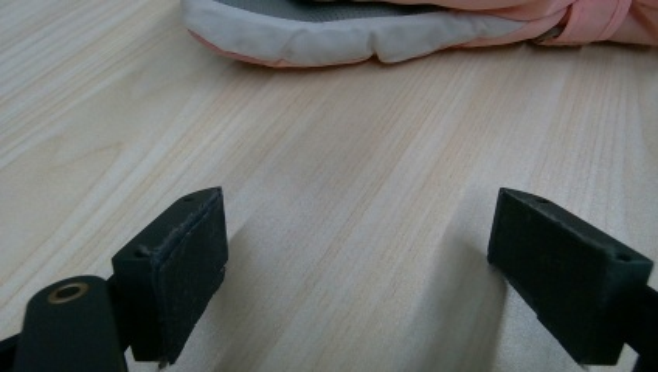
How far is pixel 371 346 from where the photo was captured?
9.0 centimetres

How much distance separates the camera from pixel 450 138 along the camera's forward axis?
0.403 feet

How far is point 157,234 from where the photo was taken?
65 mm

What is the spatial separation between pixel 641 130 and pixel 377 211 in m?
0.106

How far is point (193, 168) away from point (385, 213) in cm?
6.8

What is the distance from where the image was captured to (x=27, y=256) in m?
0.102

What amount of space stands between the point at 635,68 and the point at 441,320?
0.453 feet

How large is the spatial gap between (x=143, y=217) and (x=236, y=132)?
0.043 metres

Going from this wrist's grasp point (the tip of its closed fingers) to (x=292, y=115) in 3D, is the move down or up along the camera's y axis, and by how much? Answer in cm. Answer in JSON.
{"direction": "up", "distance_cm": 3.3}

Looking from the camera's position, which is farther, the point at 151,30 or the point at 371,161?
the point at 151,30

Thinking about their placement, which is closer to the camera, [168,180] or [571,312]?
[571,312]

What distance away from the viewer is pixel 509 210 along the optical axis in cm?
7.9

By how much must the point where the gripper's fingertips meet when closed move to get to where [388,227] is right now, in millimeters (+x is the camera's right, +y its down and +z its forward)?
(9, 7, -6)

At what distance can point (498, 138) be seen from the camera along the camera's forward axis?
0.403 feet

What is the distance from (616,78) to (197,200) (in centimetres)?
16.8

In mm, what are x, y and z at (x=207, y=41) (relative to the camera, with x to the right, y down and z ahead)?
(-44, -53, 123)

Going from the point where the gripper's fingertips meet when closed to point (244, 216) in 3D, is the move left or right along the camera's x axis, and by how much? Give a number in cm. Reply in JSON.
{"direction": "left", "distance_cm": 3.7}

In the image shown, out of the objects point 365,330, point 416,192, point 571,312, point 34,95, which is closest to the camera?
point 571,312

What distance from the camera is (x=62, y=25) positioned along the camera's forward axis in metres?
0.153

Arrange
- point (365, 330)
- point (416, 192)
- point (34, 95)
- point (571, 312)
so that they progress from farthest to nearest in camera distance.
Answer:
1. point (34, 95)
2. point (416, 192)
3. point (365, 330)
4. point (571, 312)

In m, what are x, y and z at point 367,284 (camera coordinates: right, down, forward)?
(0.012, 0.029, 0.098)

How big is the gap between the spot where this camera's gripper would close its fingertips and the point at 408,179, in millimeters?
19

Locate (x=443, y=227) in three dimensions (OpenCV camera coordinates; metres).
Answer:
(0.037, 0.013, 0.106)

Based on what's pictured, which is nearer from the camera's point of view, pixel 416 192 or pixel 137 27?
pixel 416 192

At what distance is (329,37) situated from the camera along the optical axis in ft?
0.410

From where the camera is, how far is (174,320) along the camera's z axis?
2.52 inches

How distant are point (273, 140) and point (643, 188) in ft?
0.420
